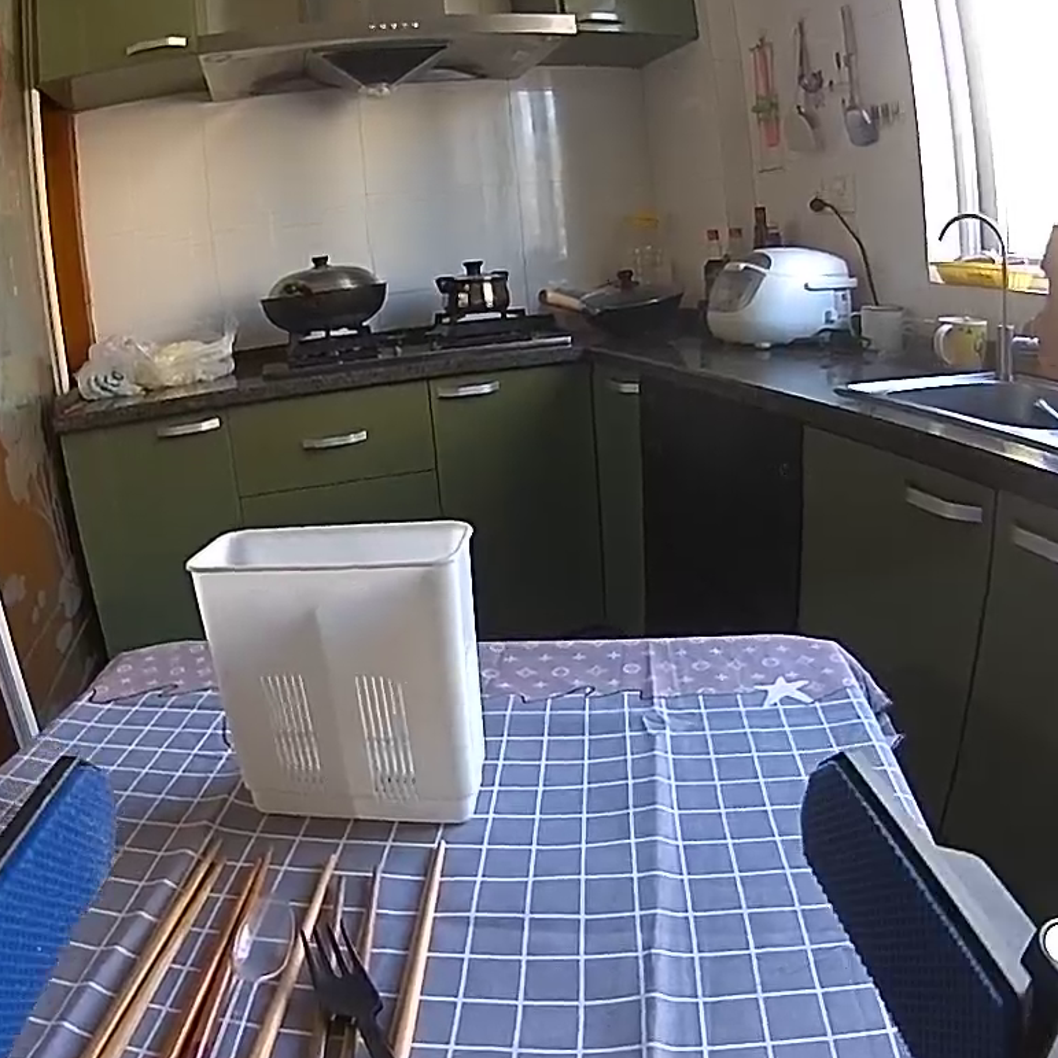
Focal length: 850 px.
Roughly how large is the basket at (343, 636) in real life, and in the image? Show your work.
Physical span ≈ 16.5 cm
Edges: (328, 526), (344, 818)
Apparent span = √((344 - 328)² + (818 - 526)²) = 292 px
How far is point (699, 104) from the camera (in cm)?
209.9
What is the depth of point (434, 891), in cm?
39.4
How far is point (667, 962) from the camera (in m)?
0.328
